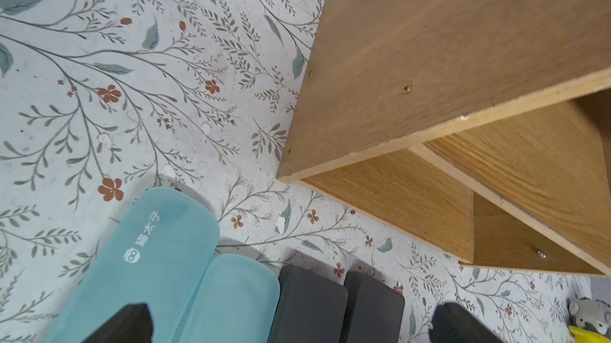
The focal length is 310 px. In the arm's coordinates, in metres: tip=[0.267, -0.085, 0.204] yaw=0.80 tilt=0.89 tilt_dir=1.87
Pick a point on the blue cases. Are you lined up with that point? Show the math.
Blue cases: at (184, 278)
Where the gripper would land if lowered straight down: (179, 271)
Error right in the image ≈ 0.005 m
Error up in the image ≈ -0.005 m
Image right, in the arm's axes = (cos(yaw), sin(yaw)) = (cos(0.80), sin(0.80)) = (0.697, 0.717)
Image up, in the arm's axes = (-sin(yaw), cos(yaw)) = (-0.717, 0.697)
Move = error right × image right + error up × image up = 0.005 × (0.697, 0.717) + (-0.005) × (-0.717, 0.697) = (0.007, 0.000) m
New position = tip + move = (0.267, -0.085) + (0.007, 0.000) = (0.274, -0.085) m
Distance to move = √(0.007² + 0.000²) = 0.007 m
Lined up (within 0.02 m)? 0.007 < 0.02, so yes
